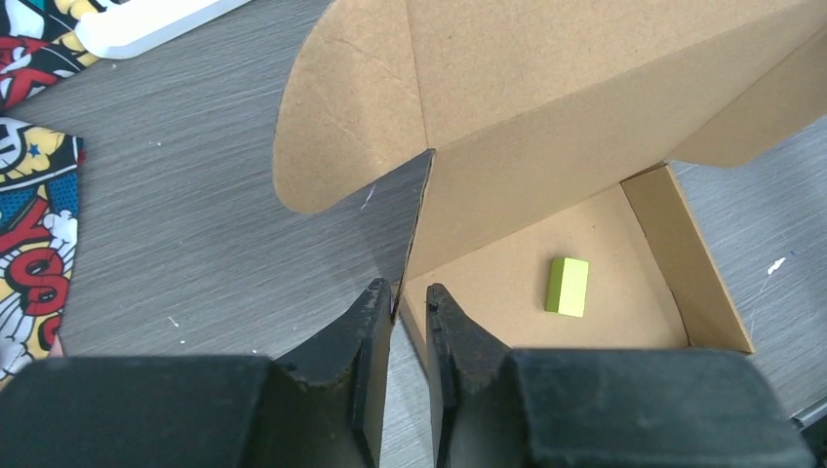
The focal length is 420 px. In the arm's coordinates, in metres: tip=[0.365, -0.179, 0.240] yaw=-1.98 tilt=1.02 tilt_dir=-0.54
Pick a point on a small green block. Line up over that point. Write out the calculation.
Small green block: at (570, 268)
Where the gripper would land: (357, 291)
Offset right in the picture: about 0.190 m
Offset up in the picture: about 0.019 m
Picture right, in the arm's axes = (cos(yaw), sin(yaw)) = (cos(-1.98), sin(-1.98)) = (-0.398, -0.917)
Picture up, in the arm's axes = (-sin(yaw), cos(yaw)) = (0.917, -0.398)
Move = offset right * picture right + offset up * picture up = 0.190 * (-0.398, -0.917) + 0.019 * (0.917, -0.398) = (-0.058, -0.182) m
New position = tip + move = (0.365, -0.179) + (-0.058, -0.182) = (0.307, -0.361) m
Distance to move = sqrt((-0.058)^2 + (-0.182)^2) = 0.191 m
Lined up before moving (within 0.02 m)? 0.191 >= 0.02, so no
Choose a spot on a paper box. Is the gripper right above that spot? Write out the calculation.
Paper box: at (555, 93)
Where the gripper would land: (357, 291)
Offset right in the picture: about 0.046 m
Offset up in the picture: about 0.064 m
Picture right, in the arm's axes = (cos(yaw), sin(yaw)) = (cos(-1.98), sin(-1.98)) = (-0.398, -0.917)
Picture up, in the arm's axes = (-sin(yaw), cos(yaw)) = (0.917, -0.398)
Move = offset right * picture right + offset up * picture up = 0.046 * (-0.398, -0.917) + 0.064 * (0.917, -0.398) = (0.040, -0.068) m
New position = tip + move = (0.365, -0.179) + (0.040, -0.068) = (0.405, -0.247) m
Distance to move = sqrt(0.040^2 + (-0.068)^2) = 0.079 m
Lined up (within 0.02 m)? 0.079 >= 0.02, so no
